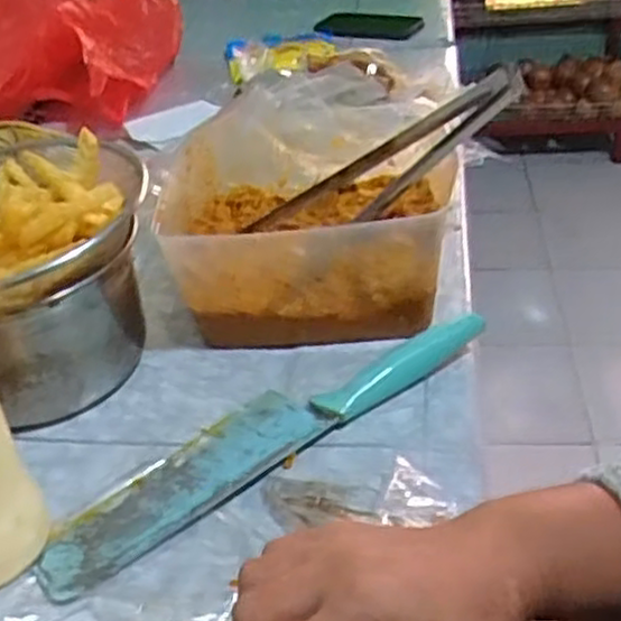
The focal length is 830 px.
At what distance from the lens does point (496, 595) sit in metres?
0.33

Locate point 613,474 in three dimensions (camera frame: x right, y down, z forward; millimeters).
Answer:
(141, 76, 391)

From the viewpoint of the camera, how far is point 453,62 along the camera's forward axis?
3.499 feet

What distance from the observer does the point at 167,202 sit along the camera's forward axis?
0.60 m

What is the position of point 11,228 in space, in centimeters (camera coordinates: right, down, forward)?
(-19.1, -5.3, 52.5)

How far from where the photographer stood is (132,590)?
1.389ft

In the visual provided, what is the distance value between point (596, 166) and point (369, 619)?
2.25 meters

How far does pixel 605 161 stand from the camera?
7.751 feet

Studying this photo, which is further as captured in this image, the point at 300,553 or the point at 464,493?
the point at 464,493

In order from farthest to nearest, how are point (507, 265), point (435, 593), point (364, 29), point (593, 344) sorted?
point (507, 265), point (593, 344), point (364, 29), point (435, 593)

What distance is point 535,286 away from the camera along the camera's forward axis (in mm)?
1934

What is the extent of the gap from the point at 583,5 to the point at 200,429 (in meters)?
2.28

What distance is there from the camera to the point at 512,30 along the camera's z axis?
8.074ft

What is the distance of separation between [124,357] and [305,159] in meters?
0.26

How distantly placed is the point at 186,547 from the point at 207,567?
0.062 ft

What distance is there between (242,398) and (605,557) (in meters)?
0.26

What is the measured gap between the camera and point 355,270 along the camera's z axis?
0.56 meters

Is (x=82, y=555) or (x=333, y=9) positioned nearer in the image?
(x=82, y=555)

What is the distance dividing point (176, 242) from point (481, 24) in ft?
6.65

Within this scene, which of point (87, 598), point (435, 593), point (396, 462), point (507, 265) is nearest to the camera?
point (435, 593)

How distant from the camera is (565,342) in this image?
5.975ft

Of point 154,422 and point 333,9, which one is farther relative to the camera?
point 333,9

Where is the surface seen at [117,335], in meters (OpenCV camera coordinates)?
(-0.130, 0.017, 0.557)
